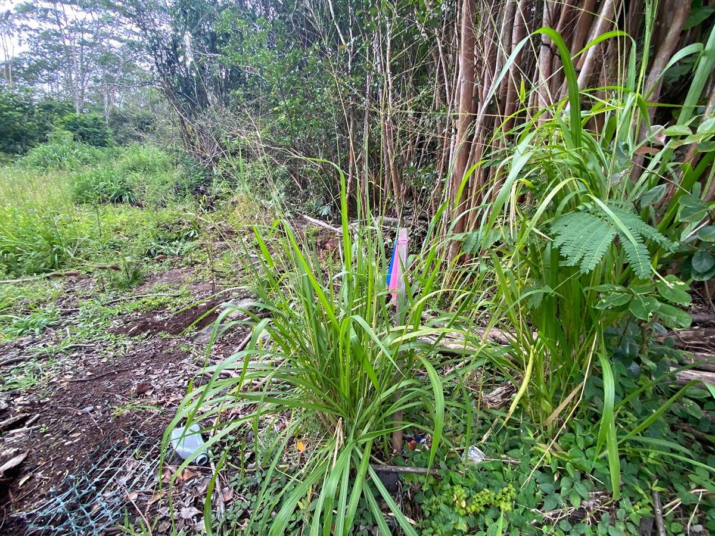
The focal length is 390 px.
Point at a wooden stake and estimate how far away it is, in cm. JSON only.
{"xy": [400, 320], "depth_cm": 164.3}
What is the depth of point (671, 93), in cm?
176.1
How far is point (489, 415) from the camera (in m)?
1.613
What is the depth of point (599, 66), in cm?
182.2
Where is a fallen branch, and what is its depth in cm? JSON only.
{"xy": [404, 469], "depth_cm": 148.6}
